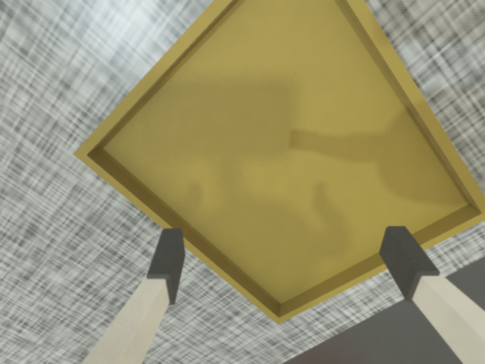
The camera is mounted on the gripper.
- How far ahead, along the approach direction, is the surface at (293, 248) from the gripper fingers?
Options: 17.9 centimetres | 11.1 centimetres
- 11.1 centimetres
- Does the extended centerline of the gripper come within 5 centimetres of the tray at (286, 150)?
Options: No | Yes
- Yes
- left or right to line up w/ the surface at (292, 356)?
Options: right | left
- right
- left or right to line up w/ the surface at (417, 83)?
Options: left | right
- right
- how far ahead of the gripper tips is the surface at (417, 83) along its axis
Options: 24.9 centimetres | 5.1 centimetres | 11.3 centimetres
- 11.3 centimetres
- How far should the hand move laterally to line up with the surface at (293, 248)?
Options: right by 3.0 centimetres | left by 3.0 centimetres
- right by 3.0 centimetres
